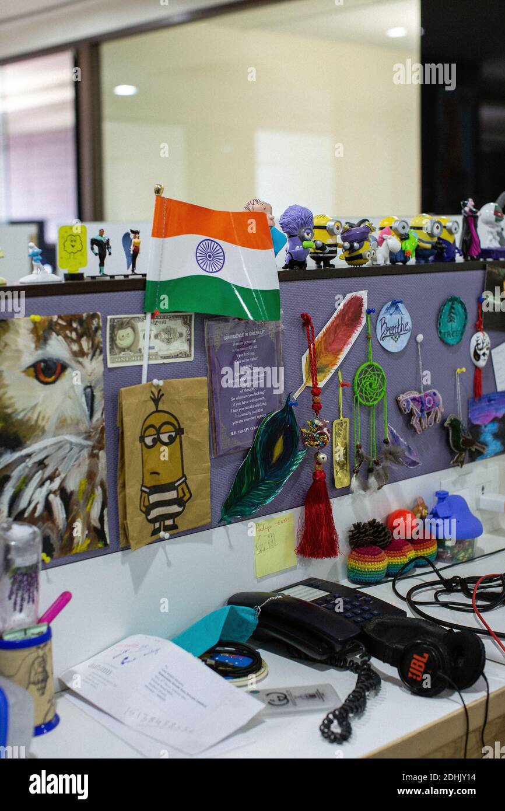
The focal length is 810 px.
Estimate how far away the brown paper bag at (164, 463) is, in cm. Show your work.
Opposite edges: (160, 380), (164, 538)
Physical size ≈ 18.7 cm
Size in the image = sqrt((164 - 160)^2 + (538 - 380)^2) = 158 px
Distance from the camera = focal length * physical size / size in the image = 810 * 18.7 / 158 = 95.9 cm
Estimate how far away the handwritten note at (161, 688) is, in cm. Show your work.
Opposite edges: (62, 677), (262, 710)
Physical size ≈ 20.7 cm
Size in the image = sqrt((262 - 62)^2 + (710 - 677)^2) = 203 px
Distance from the camera = focal length * physical size / size in the image = 810 * 20.7 / 203 = 82.6 cm
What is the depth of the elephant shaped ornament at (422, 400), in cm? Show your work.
Opposite edges: (416, 336), (441, 420)
Physical size ≈ 14.1 cm
Size in the image = sqrt((441 - 416)^2 + (420 - 336)^2) = 88 px
Distance from the camera = focal length * physical size / size in the image = 810 * 14.1 / 88 = 129.8 cm
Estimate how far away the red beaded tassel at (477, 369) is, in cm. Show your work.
Opposite edges: (479, 298), (477, 398)
Physical size ≈ 17.3 cm
Size in the image = sqrt((479 - 477)^2 + (398 - 298)^2) = 100 px
Distance from the camera = focal length * physical size / size in the image = 810 * 17.3 / 100 = 140.1 cm
